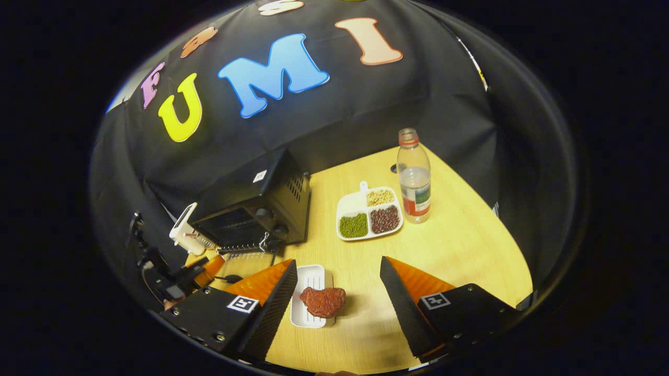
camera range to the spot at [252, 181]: 36.2 cm
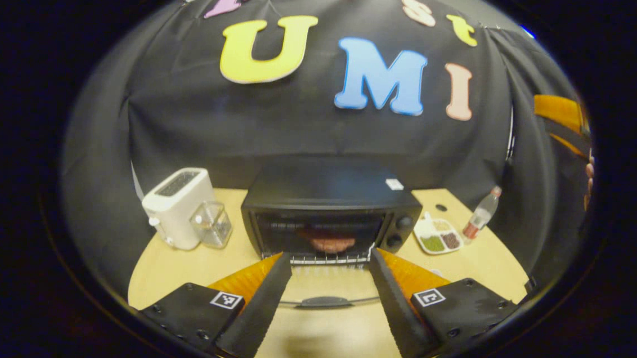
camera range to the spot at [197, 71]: 41.7 cm
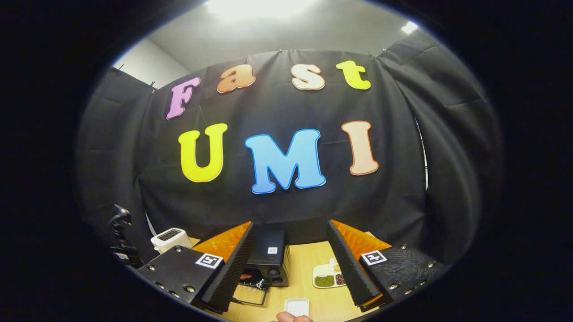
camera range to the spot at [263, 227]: 64.5 cm
